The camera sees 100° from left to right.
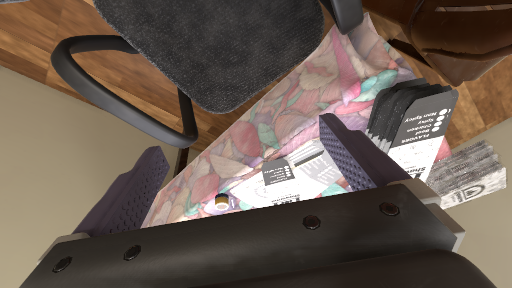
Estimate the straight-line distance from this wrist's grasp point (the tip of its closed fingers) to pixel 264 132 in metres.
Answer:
0.343

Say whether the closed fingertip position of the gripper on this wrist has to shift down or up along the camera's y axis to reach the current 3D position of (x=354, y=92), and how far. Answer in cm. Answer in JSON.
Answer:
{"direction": "up", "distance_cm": 8.6}

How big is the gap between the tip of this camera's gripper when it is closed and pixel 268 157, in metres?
0.304

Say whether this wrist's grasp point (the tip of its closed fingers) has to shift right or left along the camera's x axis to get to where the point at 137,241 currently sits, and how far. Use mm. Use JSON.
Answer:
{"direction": "left", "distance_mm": 24}

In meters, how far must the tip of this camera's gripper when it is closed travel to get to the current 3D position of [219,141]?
0.500

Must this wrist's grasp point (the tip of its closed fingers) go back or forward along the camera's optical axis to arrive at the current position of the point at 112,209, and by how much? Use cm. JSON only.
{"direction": "back", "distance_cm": 5.4}

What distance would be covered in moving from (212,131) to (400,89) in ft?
3.676

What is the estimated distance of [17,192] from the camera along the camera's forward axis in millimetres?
728

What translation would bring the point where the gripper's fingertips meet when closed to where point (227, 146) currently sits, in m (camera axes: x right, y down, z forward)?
(-0.068, 0.008, 0.439)

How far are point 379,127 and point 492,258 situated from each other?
69.70 inches

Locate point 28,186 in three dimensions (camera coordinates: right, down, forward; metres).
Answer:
(-0.803, 0.150, 0.757)

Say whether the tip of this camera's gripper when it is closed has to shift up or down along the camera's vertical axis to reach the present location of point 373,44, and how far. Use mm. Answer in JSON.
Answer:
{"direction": "up", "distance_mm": 178}

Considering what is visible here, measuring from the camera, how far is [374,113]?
0.386m

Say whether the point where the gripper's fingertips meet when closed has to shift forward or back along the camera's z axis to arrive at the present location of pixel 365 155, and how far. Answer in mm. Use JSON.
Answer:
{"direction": "back", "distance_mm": 55}

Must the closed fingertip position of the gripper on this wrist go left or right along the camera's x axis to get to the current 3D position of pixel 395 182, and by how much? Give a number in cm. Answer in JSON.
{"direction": "right", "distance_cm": 6.2}

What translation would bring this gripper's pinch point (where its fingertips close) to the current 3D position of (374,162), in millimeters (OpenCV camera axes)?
(61, 9, -60)

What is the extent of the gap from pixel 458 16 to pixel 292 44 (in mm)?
336

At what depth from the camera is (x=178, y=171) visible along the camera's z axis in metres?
0.988

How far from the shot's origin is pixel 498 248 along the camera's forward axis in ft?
4.406

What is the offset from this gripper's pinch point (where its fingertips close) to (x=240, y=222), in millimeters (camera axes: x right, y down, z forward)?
(6, 24, -90)
